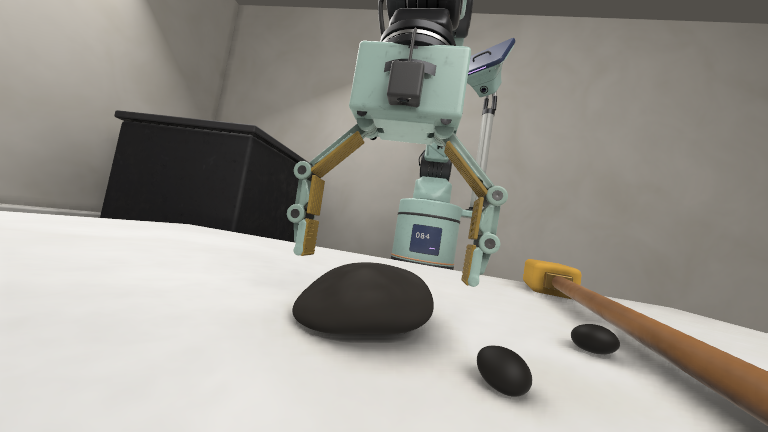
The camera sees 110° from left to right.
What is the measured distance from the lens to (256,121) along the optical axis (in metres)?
2.19

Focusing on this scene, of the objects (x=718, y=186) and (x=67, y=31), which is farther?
(x=718, y=186)

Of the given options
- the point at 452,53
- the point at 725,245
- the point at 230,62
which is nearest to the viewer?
the point at 452,53

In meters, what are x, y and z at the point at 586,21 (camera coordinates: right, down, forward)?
(1.415, -1.359, 1.911)

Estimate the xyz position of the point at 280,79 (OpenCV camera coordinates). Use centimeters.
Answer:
(-83.1, -109.7, 219.6)

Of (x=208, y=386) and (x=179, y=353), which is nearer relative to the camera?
(x=208, y=386)

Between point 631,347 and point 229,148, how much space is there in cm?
150.0

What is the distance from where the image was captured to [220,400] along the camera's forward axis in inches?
5.02

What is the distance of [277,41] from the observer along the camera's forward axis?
7.320ft

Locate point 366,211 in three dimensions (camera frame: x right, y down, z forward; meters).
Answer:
(-0.128, -0.033, 2.003)

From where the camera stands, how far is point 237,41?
2283 millimetres

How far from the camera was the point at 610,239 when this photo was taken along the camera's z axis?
176.7 centimetres

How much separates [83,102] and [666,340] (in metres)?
2.26

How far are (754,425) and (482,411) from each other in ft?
0.67

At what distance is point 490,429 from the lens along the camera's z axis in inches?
5.42

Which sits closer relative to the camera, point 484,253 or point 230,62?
point 484,253

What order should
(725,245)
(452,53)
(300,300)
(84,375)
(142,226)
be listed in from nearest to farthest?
(84,375) < (300,300) < (452,53) < (142,226) < (725,245)

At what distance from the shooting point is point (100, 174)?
59.98 inches

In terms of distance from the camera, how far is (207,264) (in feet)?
1.38

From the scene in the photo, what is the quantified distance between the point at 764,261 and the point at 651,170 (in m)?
0.80

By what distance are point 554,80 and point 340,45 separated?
1600 millimetres

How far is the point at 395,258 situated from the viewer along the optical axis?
1.21 m

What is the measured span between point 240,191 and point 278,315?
119.6 centimetres
